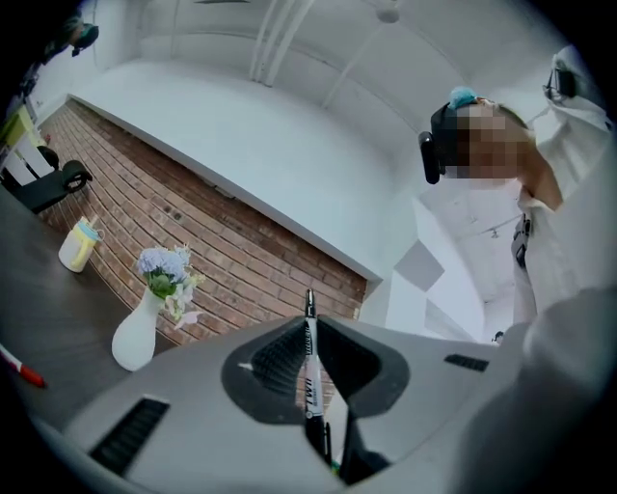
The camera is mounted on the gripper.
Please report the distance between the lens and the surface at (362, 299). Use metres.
0.829 m
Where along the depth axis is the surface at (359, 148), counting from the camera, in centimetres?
125.0 cm
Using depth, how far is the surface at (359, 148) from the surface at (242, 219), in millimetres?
1320 mm
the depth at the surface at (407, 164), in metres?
1.287 m
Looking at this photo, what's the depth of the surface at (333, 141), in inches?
41.8 in
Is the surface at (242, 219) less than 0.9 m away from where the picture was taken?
yes
